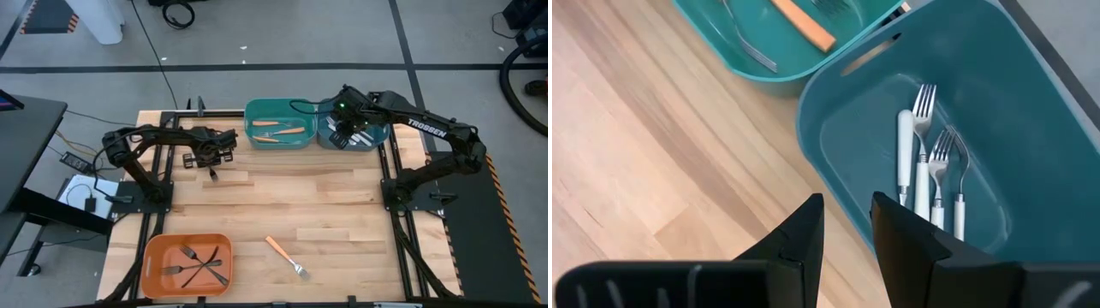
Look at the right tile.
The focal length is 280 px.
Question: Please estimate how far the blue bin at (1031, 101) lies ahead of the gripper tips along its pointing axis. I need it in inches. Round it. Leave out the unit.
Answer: 5

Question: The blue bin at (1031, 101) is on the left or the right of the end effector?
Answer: right

